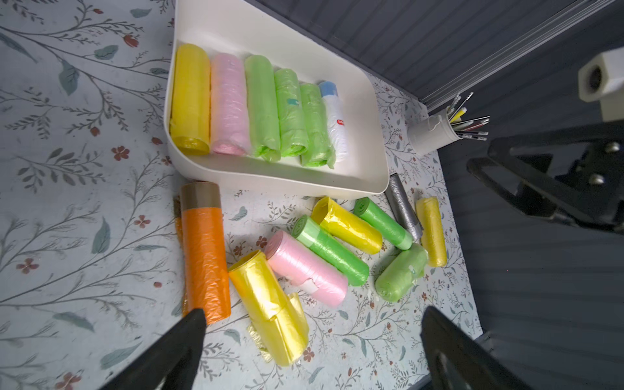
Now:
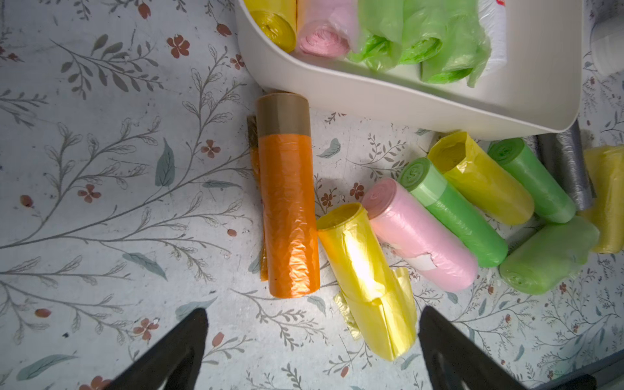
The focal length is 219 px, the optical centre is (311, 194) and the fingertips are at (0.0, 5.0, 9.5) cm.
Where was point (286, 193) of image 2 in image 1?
[202, 247]
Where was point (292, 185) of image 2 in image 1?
[206, 241]
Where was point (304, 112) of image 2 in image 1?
[215, 193]
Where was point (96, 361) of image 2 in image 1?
out of view
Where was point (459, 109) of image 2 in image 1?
[313, 186]
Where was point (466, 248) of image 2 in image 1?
[340, 272]
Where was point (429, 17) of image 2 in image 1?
[295, 134]
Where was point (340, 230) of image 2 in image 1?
[243, 269]
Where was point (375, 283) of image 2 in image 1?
[271, 304]
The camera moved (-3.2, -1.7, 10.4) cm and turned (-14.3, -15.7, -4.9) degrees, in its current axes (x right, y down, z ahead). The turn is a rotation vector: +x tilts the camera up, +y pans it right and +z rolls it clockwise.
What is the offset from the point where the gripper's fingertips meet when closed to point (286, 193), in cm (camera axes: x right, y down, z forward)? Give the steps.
Same point in image 1: (202, 247)
Lens distortion: small
Without the rotation = (202, 247) rotated by (14.3, 15.7, 4.9) degrees = (270, 183)
Shift in x = 270 - 286 = -16 px
Pixels from centre = 270 - 311 = -41 px
Depth = (focal length × move right - pixels from centre × move ahead) / shift = (219 × (-3.2) - (-41) × 10.4) / (-16) = (-700.8 - (-426.4)) / (-16) = -274.4 / (-16) = 17.1 cm
Right of the camera = (x - centre x) × depth / focal length = (286 - 311) × 17.1 / 219 = -2.0 cm
Down from the camera = (y - centre y) × depth / focal length = (193 - 194) × 17.1 / 219 = -0.1 cm
From the fingertips = (right, down, depth) - fingertips = (-2.0, -0.1, 17.1) - (0.0, 5.0, 9.5) = (-2.0, -5.1, 7.6) cm
Would the fingertips close on that exact spot? no
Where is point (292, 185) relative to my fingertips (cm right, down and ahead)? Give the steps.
Same point in image 1: (206, 241)
Lens distortion: small
Without the rotation = (206, 241) rotated by (14.3, 15.7, 4.9) degrees = (273, 178)
Shift in x = 273 - 292 = -19 px
Pixels from centre = 273 - 311 = -38 px
Depth = (focal length × move right - pixels from centre × move ahead) / shift = (219 × (-3.2) - (-38) × 10.4) / (-19) = (-700.8 - (-395.2)) / (-19) = -305.6 / (-19) = 16.1 cm
Right of the camera = (x - centre x) × depth / focal length = (292 - 311) × 16.1 / 219 = -1.4 cm
Down from the camera = (y - centre y) × depth / focal length = (185 - 194) × 16.1 / 219 = -0.7 cm
From the fingertips = (right, down, depth) - fingertips = (-1.4, -0.7, 16.1) - (0.0, 5.0, 9.5) = (-1.4, -5.7, 6.6) cm
Would the fingertips close on that exact spot? no
